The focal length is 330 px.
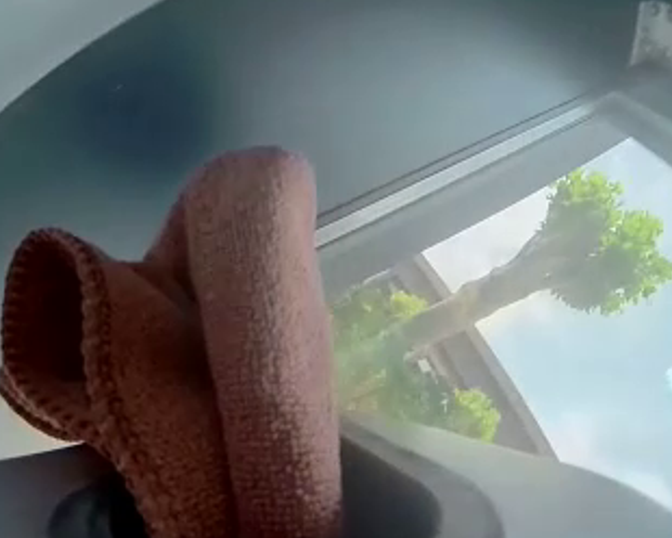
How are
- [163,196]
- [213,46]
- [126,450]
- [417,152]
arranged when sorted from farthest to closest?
[417,152], [163,196], [213,46], [126,450]

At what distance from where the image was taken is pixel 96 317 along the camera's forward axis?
57mm

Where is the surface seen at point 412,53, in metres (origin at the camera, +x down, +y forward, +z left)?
(-0.096, 0.132, -0.038)

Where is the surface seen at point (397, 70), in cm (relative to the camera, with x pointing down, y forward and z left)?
(-8.9, 13.5, -3.0)

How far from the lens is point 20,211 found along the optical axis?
10.5 centimetres

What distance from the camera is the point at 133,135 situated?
0.11 m

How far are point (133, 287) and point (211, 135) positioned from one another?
0.08 meters

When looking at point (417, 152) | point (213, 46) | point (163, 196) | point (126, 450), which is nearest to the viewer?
point (126, 450)

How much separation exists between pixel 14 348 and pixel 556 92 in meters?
0.28

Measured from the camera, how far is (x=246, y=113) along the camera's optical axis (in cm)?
12.3

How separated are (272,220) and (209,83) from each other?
0.09 metres

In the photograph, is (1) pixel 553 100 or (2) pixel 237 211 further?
(1) pixel 553 100

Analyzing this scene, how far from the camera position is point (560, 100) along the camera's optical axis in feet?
0.58

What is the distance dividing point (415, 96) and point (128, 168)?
136 mm

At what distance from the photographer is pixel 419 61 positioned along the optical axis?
0.14 metres

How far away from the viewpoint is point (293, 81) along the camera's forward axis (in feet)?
0.40

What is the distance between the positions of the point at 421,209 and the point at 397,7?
10.6 cm

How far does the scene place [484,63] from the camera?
5.77 inches

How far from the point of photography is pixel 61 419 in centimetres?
5.7

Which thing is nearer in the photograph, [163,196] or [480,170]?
[163,196]

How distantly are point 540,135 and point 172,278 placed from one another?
22.2 centimetres

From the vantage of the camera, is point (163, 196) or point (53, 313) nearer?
point (53, 313)

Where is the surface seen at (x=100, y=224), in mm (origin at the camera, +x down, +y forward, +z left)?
(-20, 127, 108)
